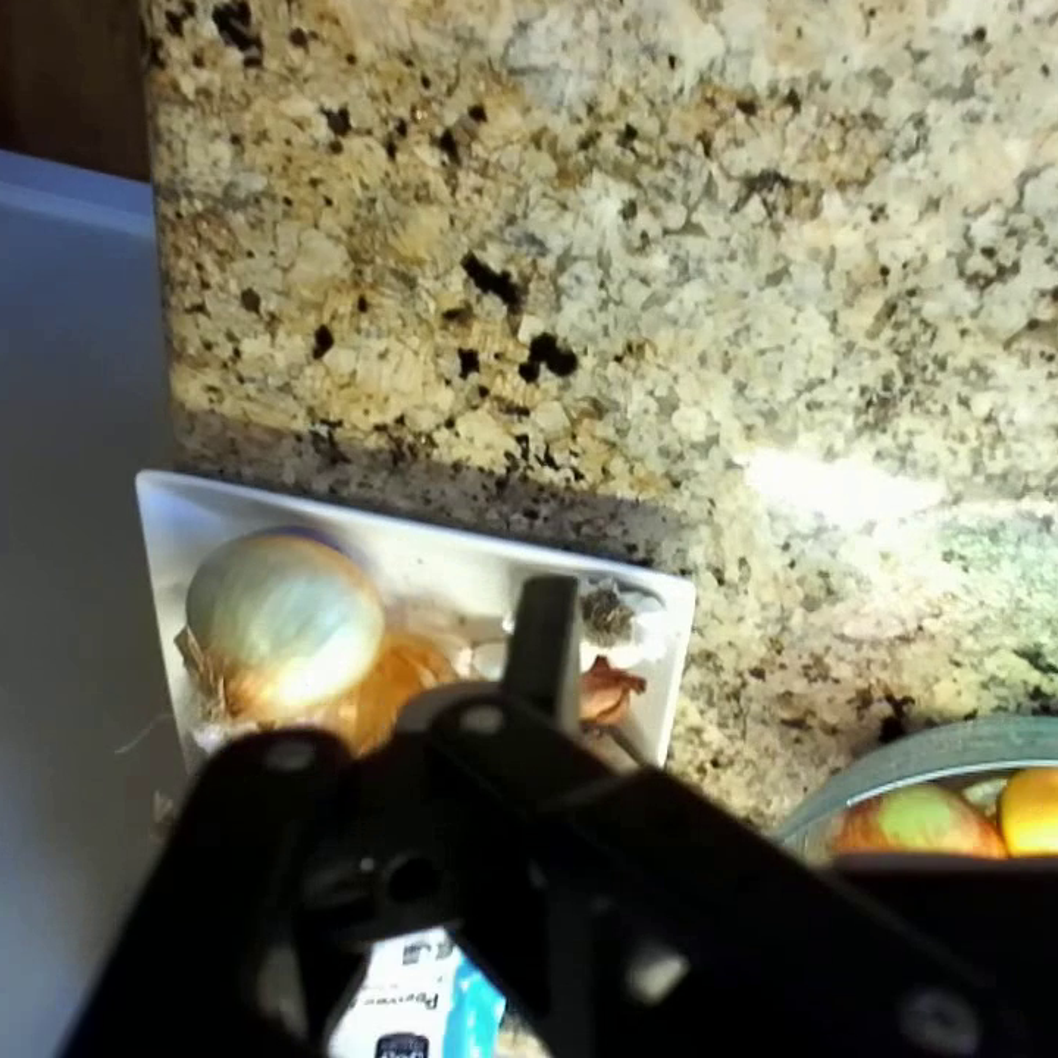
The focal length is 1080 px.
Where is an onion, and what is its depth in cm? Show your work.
Location: (285, 619)
Edge pixels: (197, 678), (360, 570)
Size in the image = √((360 − 197)² + (678 − 570)²) = 196 px
Physical size ≈ 8.6 cm
Depth = focal length × physical size / size in the image = 1080 × 8.6 / 196 = 47.4 cm
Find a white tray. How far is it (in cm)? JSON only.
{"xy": [454, 567], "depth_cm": 52.3}
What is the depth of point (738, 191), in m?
0.425
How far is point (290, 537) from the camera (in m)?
0.510
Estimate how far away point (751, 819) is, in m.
0.619
